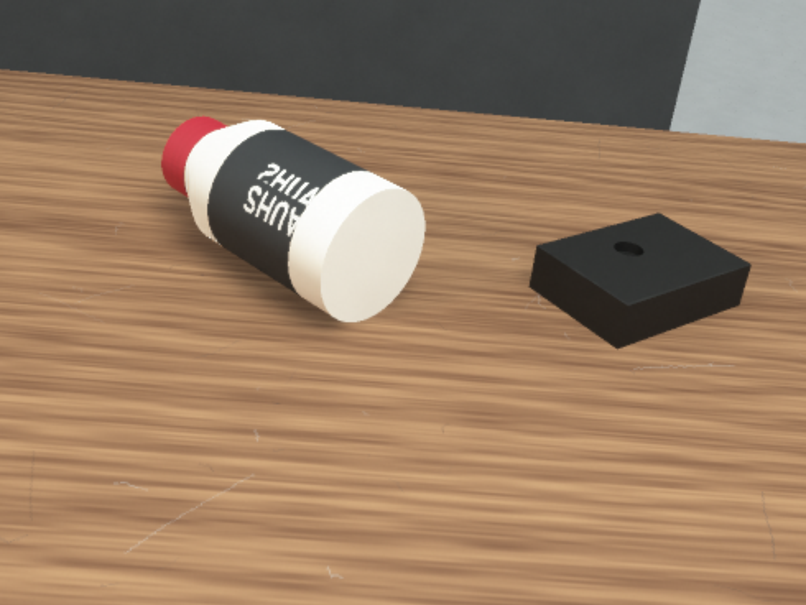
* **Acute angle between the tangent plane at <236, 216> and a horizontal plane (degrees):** 82 deg
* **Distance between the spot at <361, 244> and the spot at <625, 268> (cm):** 9cm
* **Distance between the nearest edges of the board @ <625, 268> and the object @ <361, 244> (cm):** 4cm
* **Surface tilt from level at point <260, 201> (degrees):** 60 deg
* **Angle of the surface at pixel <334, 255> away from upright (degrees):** 1 deg
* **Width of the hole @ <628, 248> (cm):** 1cm
